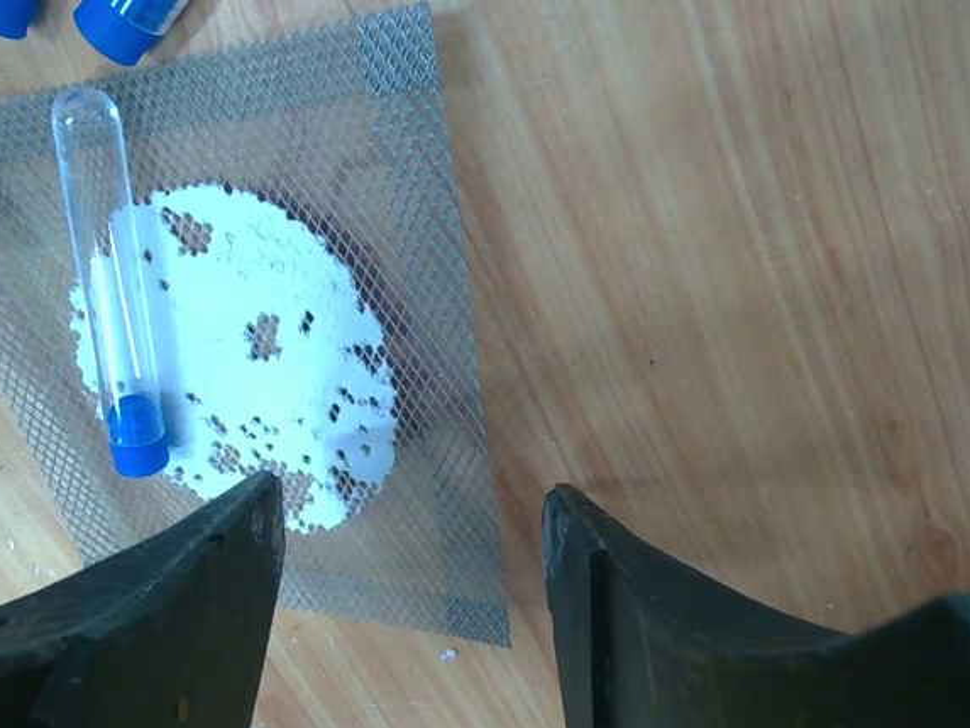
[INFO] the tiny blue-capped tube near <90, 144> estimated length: 9cm
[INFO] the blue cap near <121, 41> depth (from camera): 13cm
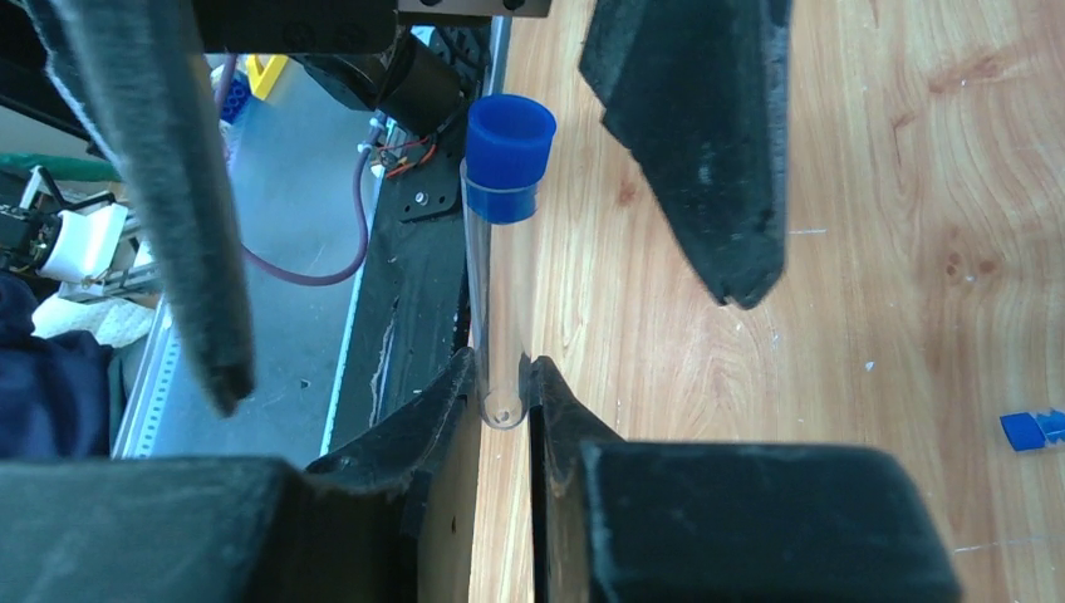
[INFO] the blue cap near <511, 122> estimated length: 2cm
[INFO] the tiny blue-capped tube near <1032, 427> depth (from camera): 19cm
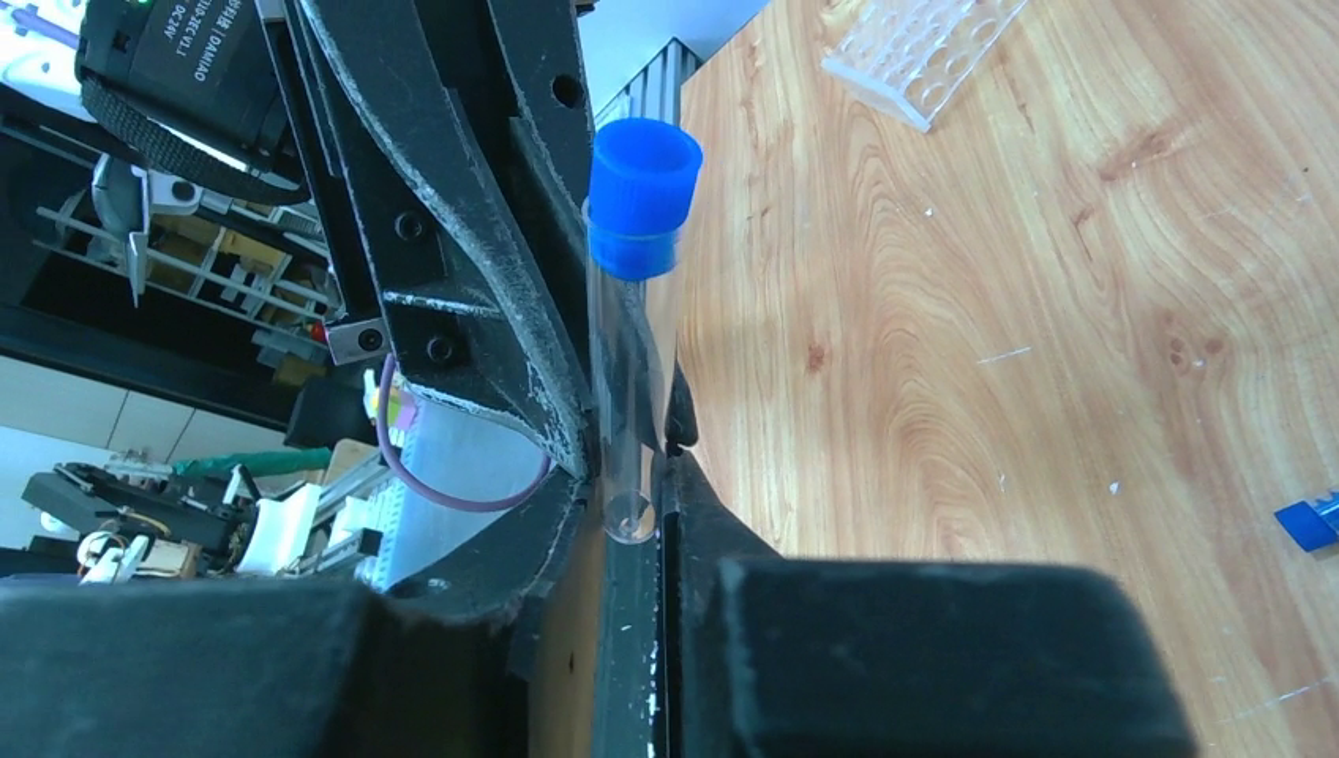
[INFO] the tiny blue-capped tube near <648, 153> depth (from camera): 8cm
